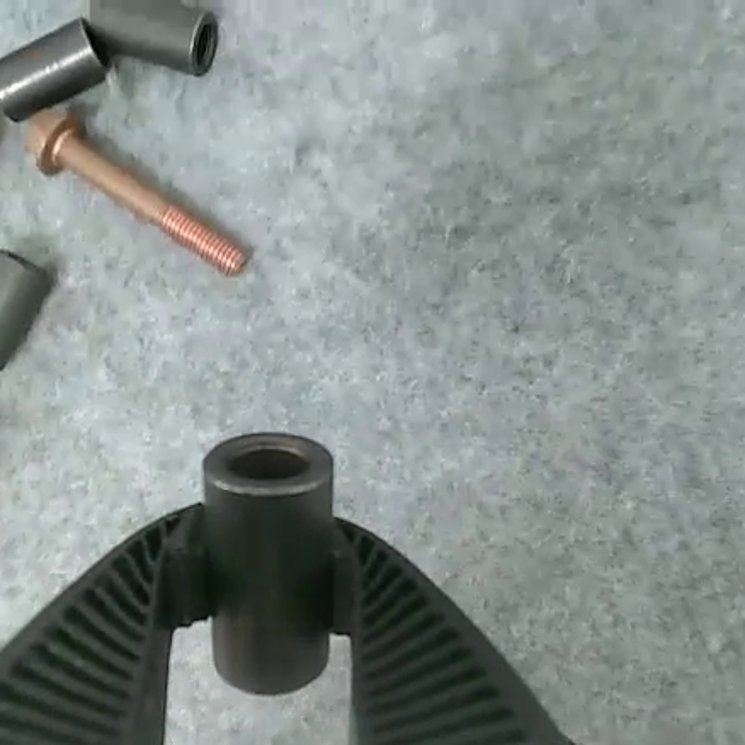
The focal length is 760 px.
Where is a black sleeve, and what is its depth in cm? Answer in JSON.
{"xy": [266, 500], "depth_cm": 11.2}
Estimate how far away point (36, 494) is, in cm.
24.7
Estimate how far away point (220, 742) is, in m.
0.239
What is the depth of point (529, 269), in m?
0.221
